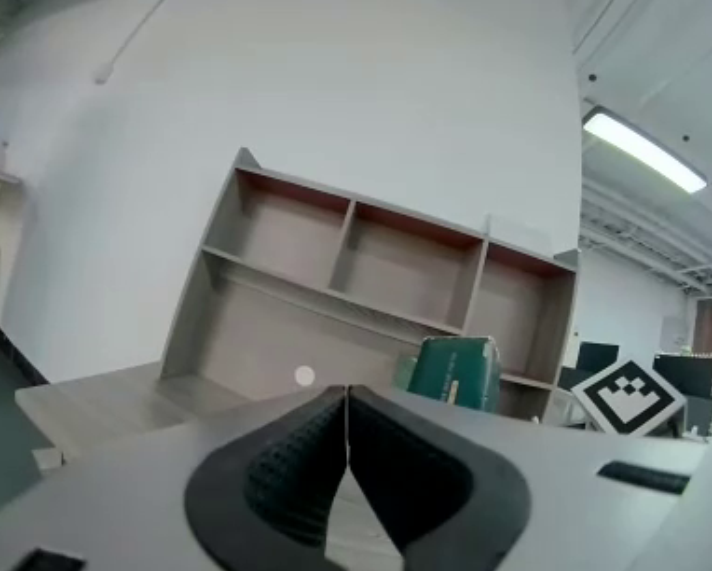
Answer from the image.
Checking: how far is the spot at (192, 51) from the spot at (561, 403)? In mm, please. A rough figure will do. ~4680 millimetres
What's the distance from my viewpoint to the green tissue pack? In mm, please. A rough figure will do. ~293 millimetres
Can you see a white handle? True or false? false
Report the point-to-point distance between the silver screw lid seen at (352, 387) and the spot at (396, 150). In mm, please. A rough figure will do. can't see any silver screw lid
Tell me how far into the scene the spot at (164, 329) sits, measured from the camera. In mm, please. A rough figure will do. ~726 millimetres
